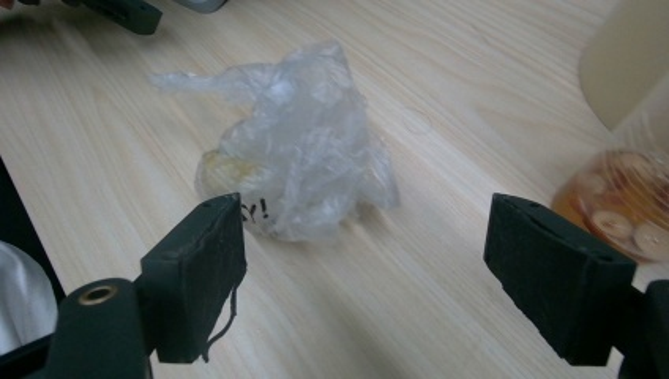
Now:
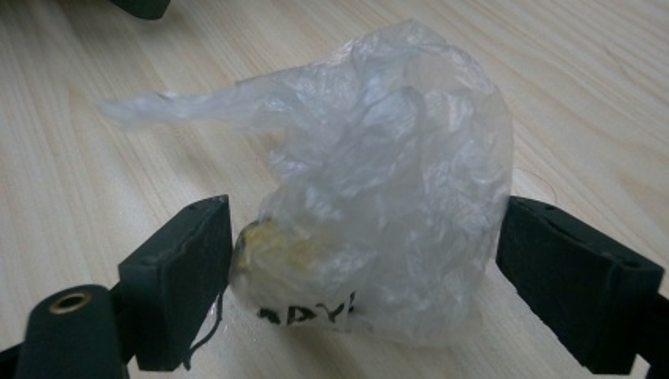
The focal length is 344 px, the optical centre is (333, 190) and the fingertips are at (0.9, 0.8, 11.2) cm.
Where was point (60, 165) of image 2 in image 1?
[92, 136]
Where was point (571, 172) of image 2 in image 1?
[443, 107]
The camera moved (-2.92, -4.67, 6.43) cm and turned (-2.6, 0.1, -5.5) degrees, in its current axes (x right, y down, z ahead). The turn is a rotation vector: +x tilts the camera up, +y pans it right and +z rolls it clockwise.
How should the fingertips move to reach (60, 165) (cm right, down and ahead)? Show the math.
Same point in image 1: (92, 136)
Lens distortion: small
Corrected for the turn = (92, 136) rotated by (2.6, -0.1, 5.5) degrees = (96, 97)
Disparity in y = 97 - 165 = -68 px
Pixels from centre = 97 - 190 = -93 px
Depth = (focal length * move down - pixels from centre * move ahead) / disparity = (344 * (-4.67) - (-93) * 6.43) / (-68) = (-1606.48 - (-597.99)) / (-68) = -1008.49 / (-68) = 14.8 cm
Right of the camera ≈ -11.9 cm
Down from the camera ≈ -1.1 cm
Offset = (right, down, depth) - fingertips = (-11.9, -1.1, 14.8) - (0.9, 0.8, 11.2) = (-12.8, -1.9, 3.6) cm
Is that point where the fingertips would close? no
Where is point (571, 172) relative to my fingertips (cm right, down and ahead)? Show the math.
Same point in image 1: (443, 107)
Lens distortion: small
Corrected for the turn = (443, 107) rotated by (2.6, -0.1, 5.5) degrees = (452, 101)
Disparity in x = 452 - 571 = -119 px
Pixels from centre = 452 - 333 = 119 px
Depth = (focal length * move right - pixels from centre * move ahead) / disparity = (344 * (-2.92) - 119 * 6.43) / (-119) = (-1004.48 - 765.17) / (-119) = -1769.65 / (-119) = 14.9 cm
Right of the camera ≈ 10.5 cm
Down from the camera ≈ -0.8 cm
Offset = (right, down, depth) - fingertips = (10.5, -0.8, 14.9) - (0.9, 0.8, 11.2) = (9.6, -1.6, 3.7) cm
Is that point where the fingertips would close? no
